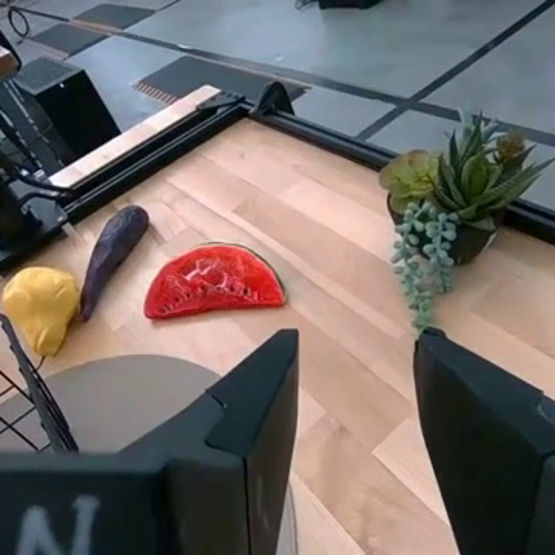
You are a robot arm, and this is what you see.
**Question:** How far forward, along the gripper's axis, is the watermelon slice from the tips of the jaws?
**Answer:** Around 36 cm.

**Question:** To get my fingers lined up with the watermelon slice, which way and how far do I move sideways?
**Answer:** 11 cm to the left.

